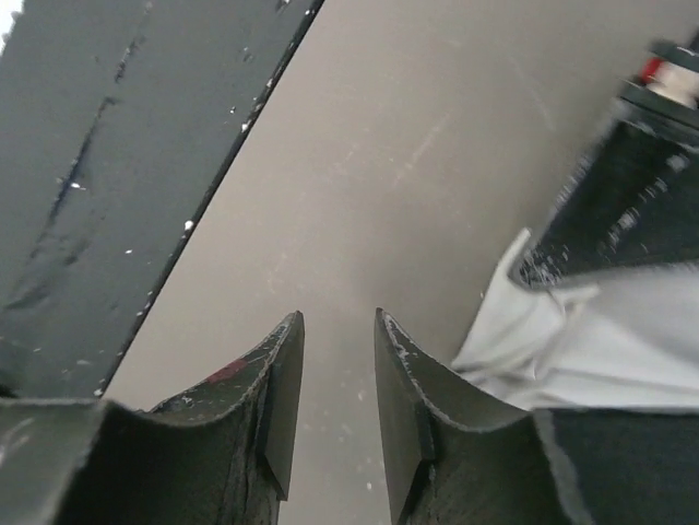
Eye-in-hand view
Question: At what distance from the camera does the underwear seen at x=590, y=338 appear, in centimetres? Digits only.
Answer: 19.5

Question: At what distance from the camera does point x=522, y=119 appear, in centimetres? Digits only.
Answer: 18.6

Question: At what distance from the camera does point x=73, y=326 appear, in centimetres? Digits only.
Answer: 21.5

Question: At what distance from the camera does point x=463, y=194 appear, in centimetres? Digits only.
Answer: 19.2

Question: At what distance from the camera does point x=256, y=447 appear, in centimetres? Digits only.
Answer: 6.9

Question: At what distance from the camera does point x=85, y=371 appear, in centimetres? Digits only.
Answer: 21.8

